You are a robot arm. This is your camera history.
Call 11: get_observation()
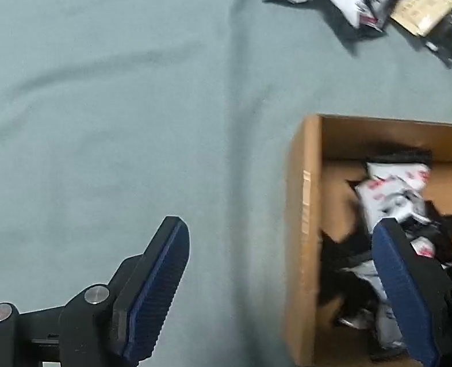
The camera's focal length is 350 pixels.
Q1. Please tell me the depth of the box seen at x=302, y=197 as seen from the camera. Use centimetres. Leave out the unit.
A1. 17.0

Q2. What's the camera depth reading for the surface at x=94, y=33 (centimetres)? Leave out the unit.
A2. 29.3

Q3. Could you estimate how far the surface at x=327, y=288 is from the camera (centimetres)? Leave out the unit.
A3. 22.2

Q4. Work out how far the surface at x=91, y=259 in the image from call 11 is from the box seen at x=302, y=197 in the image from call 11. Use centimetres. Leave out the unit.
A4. 16.2

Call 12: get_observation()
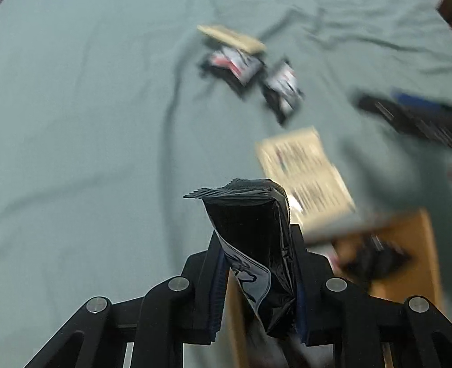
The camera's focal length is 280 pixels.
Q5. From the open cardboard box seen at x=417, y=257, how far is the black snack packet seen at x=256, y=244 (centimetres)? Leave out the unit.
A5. 19.4

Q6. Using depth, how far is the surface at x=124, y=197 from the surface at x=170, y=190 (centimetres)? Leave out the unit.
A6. 4.7

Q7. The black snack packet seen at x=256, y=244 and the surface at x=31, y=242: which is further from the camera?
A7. surface at x=31, y=242

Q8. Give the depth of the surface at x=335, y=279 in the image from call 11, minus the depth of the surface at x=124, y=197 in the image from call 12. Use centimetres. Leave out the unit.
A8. -3.8

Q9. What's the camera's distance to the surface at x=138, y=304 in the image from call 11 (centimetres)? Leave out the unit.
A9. 8.0

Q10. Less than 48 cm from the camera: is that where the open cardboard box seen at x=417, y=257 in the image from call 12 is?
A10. yes

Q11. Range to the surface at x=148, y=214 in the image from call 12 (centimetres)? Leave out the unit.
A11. 25.0

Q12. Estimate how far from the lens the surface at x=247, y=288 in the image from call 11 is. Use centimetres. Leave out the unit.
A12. 23.1

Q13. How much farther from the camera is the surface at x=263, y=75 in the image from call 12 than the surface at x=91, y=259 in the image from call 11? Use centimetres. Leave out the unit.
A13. 6.0

